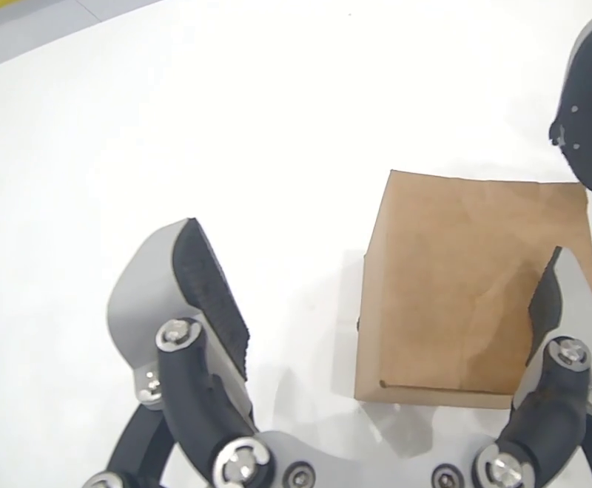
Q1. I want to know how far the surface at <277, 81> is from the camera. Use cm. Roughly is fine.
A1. The surface at <277, 81> has a depth from the camera of 30 centimeters.

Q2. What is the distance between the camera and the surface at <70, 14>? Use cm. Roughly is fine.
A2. Seen from the camera, the surface at <70, 14> lies at a depth of 150 centimeters.

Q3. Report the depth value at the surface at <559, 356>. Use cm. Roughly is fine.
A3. The surface at <559, 356> appears at a camera distance of 7 centimeters.

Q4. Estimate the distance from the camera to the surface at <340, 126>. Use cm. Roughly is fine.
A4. The depth at the surface at <340, 126> is 27 centimeters.

